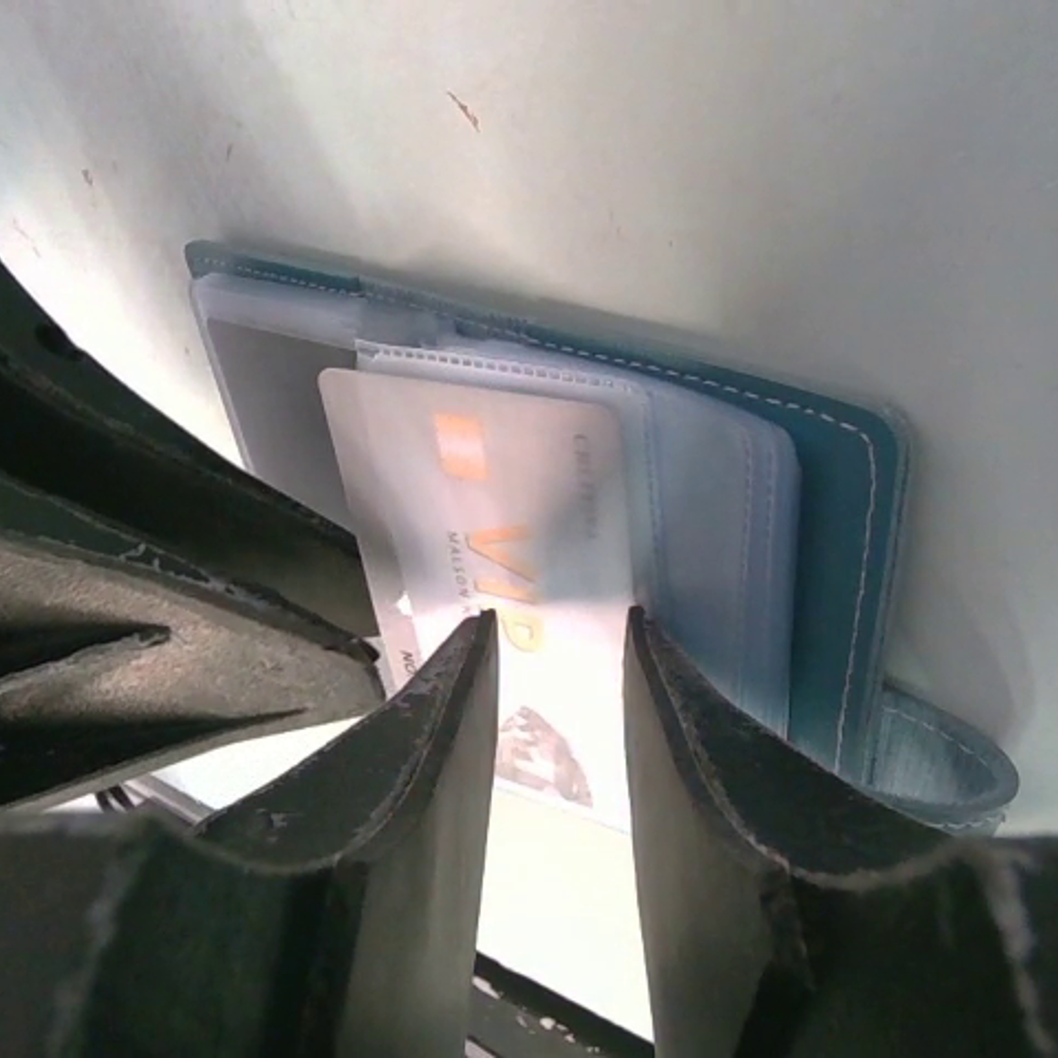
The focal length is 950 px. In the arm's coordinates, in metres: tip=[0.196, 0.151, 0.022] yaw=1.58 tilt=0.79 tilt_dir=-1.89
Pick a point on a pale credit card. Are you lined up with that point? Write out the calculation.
Pale credit card: pixel (510, 488)
Where the gripper would land if lowered vertically: (587, 617)
Error right in the picture ~ -0.015 m
Error up in the picture ~ 0.019 m
Picture right, in the arm's axes = (cos(yaw), sin(yaw)) = (cos(1.58), sin(1.58)) = (-0.009, 1.000)
Picture up, in the arm's axes = (-sin(yaw), cos(yaw)) = (-1.000, -0.009)
Move = error right * picture right + error up * picture up = -0.015 * (-0.009, 1.000) + 0.019 * (-1.000, -0.009) = (-0.019, -0.015) m
Target = tip + move = (0.196, 0.151) + (-0.019, -0.015) = (0.177, 0.136) m
Distance to move = sqrt((-0.019)**2 + (-0.015)**2) = 0.024 m
Lined up (within 0.02 m)? 0.024 >= 0.02, so no
